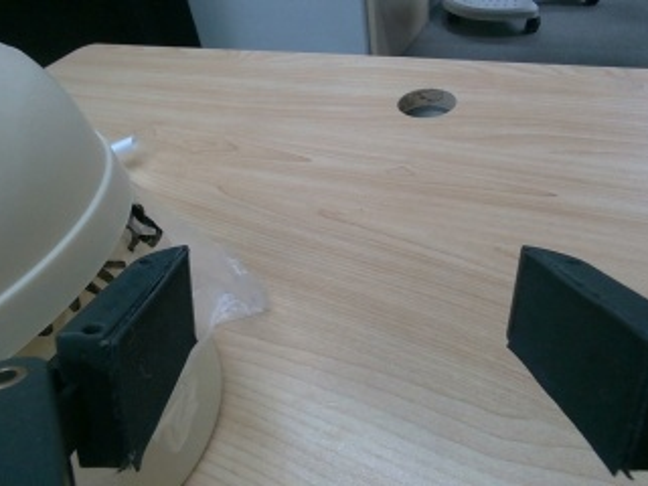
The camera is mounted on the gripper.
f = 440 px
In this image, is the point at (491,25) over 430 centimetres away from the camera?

nope

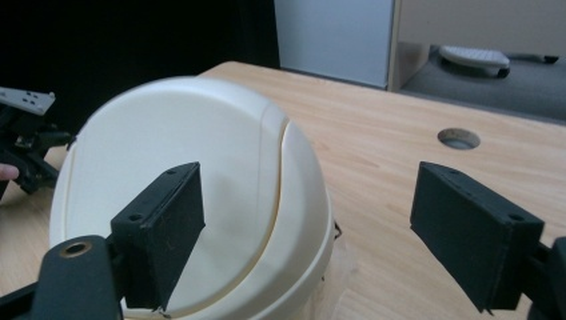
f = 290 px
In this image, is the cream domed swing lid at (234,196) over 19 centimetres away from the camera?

nope

